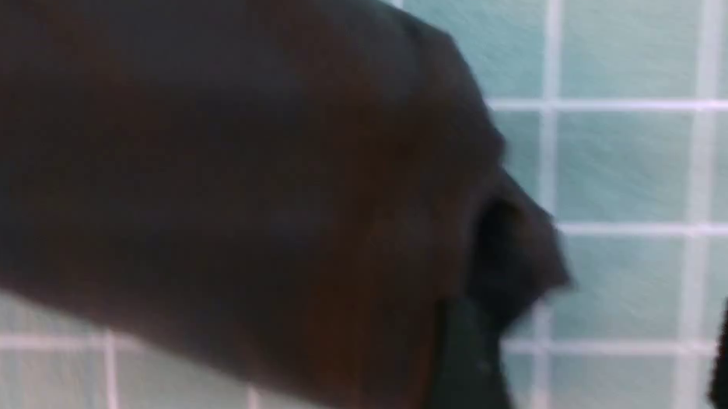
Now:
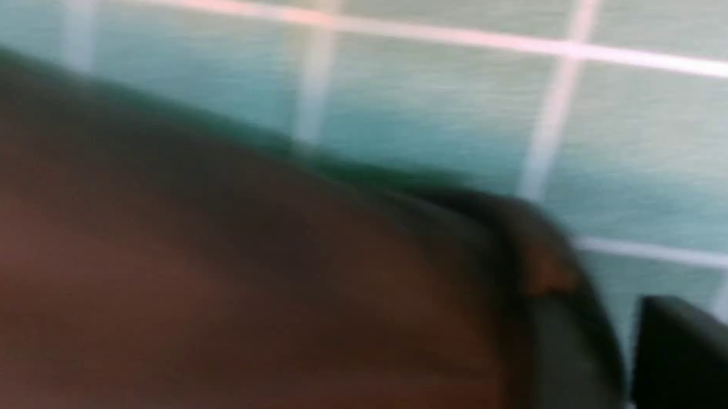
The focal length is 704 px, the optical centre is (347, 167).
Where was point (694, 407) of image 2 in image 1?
on the gripper
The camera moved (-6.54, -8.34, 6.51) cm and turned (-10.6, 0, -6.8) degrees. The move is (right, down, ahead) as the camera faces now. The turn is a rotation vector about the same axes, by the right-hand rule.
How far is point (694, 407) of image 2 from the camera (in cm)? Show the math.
Match in image 1: it moves with the camera, so can't triangulate
Depth ≈ 9.0 cm
